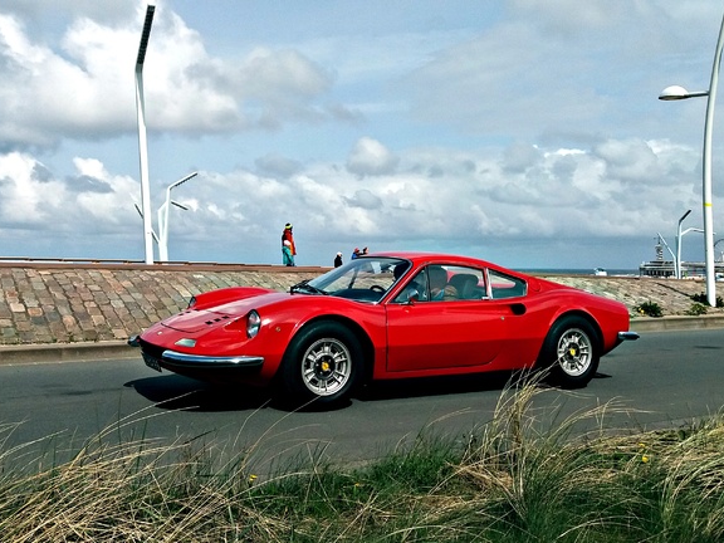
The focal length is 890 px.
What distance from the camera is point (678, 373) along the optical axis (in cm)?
1035

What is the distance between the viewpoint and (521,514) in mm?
4021

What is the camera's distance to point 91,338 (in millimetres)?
12372

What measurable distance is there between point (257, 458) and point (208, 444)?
2.06 feet

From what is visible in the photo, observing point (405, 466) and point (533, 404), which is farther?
point (533, 404)

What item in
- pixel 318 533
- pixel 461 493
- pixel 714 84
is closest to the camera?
pixel 318 533

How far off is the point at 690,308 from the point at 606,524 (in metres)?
17.2

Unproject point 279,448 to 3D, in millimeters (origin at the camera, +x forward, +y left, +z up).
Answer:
(5797, 536, -1150)

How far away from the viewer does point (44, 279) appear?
1472 cm

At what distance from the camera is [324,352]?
7545 millimetres

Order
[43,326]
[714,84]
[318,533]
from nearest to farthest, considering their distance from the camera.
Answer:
[318,533], [43,326], [714,84]

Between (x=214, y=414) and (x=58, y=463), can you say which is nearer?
(x=58, y=463)

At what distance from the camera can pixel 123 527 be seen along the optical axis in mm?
3515

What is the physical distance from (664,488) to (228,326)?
400cm

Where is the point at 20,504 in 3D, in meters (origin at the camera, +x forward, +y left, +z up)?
(3.58, 1.37, -0.94)

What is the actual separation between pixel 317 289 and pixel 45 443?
326cm

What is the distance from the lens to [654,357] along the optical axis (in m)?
12.1

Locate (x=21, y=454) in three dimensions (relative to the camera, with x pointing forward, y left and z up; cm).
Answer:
(517, 198, -106)

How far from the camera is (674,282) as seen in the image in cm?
2375

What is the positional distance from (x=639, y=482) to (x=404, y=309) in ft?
12.0

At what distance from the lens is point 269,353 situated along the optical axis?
7245 millimetres

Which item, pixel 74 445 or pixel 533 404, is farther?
pixel 533 404

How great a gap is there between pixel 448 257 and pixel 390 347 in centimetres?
128
